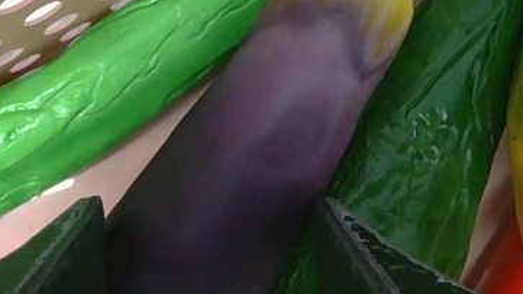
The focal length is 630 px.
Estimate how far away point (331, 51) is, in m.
0.132
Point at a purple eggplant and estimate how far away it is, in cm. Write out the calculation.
Location: (213, 210)
Endpoints: (175, 129), (313, 202)
Apparent span = sqrt((313 - 175)^2 + (202 - 129)^2) = 156 px
Actual span ≈ 3.5 cm
Depth = focal length * actual span / apparent span = 630 * 3.5 / 156 = 14.1 cm
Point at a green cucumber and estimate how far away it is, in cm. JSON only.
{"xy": [13, 141], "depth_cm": 14.6}
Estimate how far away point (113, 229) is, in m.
0.140
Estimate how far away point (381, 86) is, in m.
0.151
